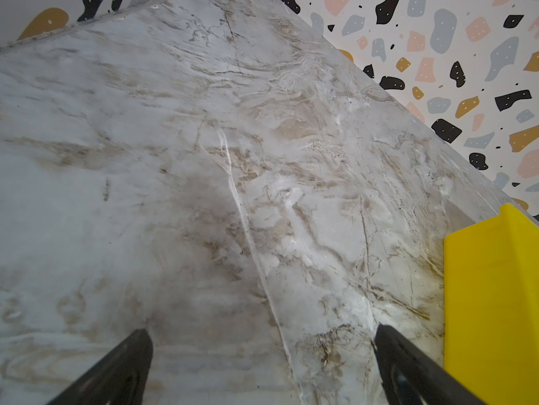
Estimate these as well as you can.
Operator: In the left-right direction, how far is the yellow bin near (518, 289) from the fingers?
Robot: My estimate is 8.8 inches right.
Operator: What is the depth gap between the gripper fingertips and the yellow bin, along the approach direction only?
Robot: The yellow bin: 3.3 inches.
